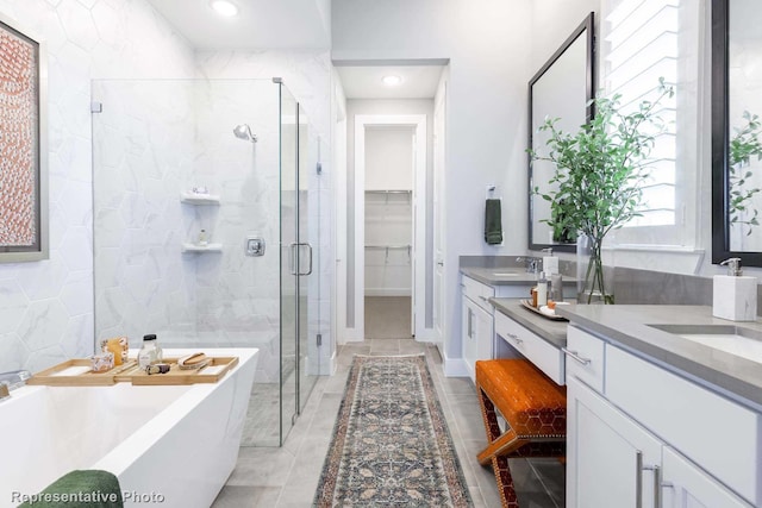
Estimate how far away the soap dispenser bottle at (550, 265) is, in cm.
209.0
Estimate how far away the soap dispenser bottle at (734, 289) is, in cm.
113.0
